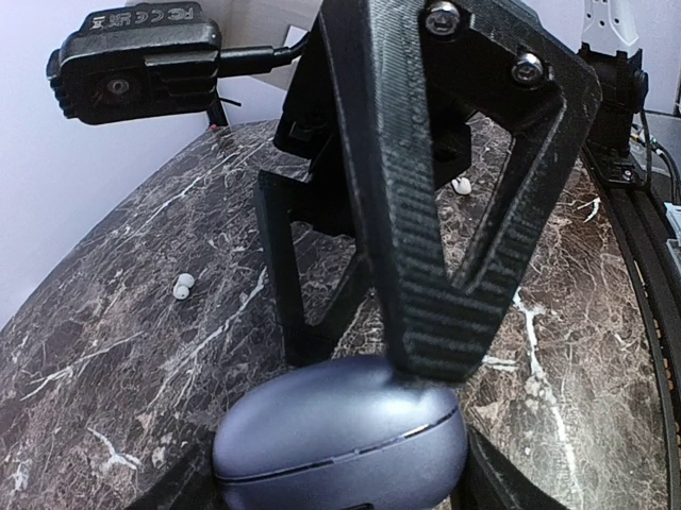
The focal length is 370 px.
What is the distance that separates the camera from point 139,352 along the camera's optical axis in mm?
289

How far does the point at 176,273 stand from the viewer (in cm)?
36.7

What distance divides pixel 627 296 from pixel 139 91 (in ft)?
1.106

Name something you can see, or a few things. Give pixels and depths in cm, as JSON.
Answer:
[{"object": "case", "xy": [341, 436], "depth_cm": 7.0}]

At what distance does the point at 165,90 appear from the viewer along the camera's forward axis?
3.93 inches

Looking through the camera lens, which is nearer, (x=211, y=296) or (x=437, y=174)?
(x=437, y=174)

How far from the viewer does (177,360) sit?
0.904 feet

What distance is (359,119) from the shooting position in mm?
57

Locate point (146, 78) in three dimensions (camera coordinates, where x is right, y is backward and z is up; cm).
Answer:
(-5.6, -9.2, 5.4)

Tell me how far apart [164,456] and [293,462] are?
20.2cm

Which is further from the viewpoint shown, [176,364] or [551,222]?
[551,222]

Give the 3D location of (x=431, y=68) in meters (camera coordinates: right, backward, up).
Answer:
(0.021, -0.069, 0.040)

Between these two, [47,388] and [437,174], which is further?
[47,388]

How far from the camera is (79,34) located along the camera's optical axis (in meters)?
0.072

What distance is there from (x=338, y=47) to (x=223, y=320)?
275 millimetres

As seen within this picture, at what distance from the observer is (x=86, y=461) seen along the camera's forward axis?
0.208 metres

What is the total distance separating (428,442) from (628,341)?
23.5 centimetres

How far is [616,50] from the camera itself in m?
0.270
